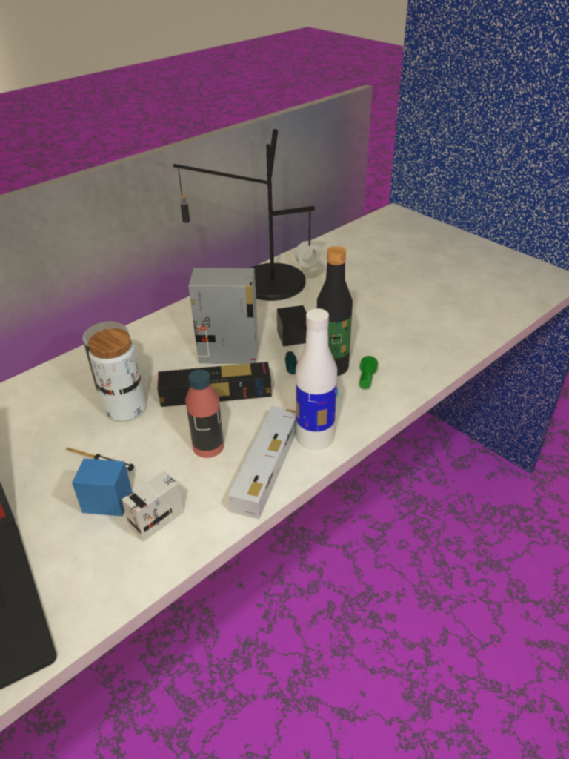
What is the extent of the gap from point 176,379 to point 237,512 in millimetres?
276

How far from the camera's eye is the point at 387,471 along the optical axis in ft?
5.759

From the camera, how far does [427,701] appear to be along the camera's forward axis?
127.7 centimetres

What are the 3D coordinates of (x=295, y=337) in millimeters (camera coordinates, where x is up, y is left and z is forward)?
(78, -20, 1184)

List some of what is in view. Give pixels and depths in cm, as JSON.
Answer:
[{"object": "box", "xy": [222, 381], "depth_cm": 105.0}, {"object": "battery", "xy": [184, 208], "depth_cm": 117.5}]

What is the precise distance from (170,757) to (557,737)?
0.743 m

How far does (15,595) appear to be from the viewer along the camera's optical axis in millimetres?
784

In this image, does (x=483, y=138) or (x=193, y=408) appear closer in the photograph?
(x=193, y=408)

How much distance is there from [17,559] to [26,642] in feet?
0.399

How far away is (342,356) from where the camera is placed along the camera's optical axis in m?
1.097

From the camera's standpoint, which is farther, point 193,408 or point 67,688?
point 67,688

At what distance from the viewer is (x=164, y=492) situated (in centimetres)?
84.1

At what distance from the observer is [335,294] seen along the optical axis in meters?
1.024

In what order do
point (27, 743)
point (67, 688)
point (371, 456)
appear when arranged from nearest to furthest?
point (27, 743)
point (67, 688)
point (371, 456)

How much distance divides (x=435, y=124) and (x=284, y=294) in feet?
1.866

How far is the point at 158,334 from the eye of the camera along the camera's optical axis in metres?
1.228

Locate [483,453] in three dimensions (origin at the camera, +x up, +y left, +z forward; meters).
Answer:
(-0.209, -0.564, 1.801)

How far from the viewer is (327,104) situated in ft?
4.943
